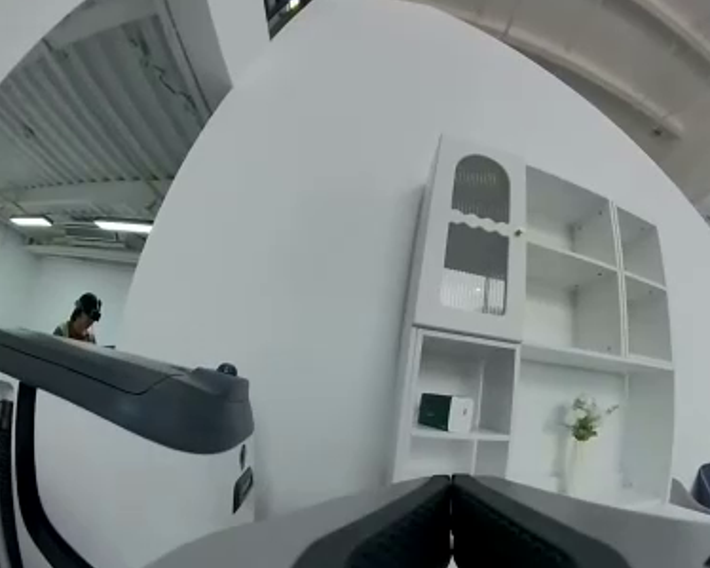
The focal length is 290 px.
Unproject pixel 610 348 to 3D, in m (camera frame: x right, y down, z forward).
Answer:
(0.820, 0.184, 0.674)

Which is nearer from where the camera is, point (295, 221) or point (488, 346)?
point (488, 346)

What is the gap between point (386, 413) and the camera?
830mm

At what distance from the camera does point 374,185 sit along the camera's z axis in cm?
113.1

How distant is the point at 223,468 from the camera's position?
442 millimetres

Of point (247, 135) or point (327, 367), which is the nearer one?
point (327, 367)

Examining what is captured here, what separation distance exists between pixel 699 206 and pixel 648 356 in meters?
6.32

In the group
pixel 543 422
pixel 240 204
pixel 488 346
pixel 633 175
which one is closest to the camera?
pixel 488 346

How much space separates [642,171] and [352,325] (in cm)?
209.3

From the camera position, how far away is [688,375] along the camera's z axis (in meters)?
0.79

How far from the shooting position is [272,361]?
0.91 metres

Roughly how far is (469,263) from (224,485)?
73.0 cm

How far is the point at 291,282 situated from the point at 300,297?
63 mm

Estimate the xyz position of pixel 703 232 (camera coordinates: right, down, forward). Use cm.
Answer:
(242.3, -55.5, 113.2)

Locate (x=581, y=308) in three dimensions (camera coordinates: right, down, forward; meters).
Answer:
(0.860, 0.065, 0.877)

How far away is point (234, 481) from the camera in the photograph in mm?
469

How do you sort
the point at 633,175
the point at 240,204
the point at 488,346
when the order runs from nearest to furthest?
the point at 488,346
the point at 240,204
the point at 633,175

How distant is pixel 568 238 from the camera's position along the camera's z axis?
104.4 cm

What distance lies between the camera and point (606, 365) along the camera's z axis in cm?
71.2

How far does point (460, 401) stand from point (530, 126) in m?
1.52

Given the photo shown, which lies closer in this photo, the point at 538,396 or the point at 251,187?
the point at 538,396

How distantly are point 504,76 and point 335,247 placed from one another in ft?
5.09

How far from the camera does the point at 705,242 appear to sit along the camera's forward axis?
43.38 inches
